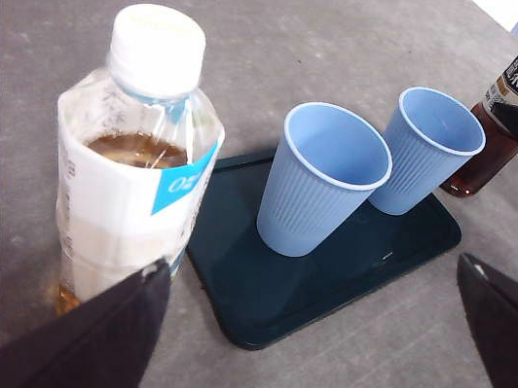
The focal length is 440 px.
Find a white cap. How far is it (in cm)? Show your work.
Position in the image: (155, 55)
Opposite edges: (147, 96), (165, 7)
Size in the image = √((165 − 147)² + (96 − 7)²) = 91 px
True size ≈ 3.3 cm
Depth = focal length × true size / size in the image = 440 × 3.3 / 91 = 16.0 cm
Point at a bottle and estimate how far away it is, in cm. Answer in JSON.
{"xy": [142, 135], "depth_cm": 16.2}
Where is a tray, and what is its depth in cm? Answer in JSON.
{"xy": [265, 294], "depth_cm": 33.4}
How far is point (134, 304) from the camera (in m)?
0.101
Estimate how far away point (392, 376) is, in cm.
33.3
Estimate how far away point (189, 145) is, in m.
0.169
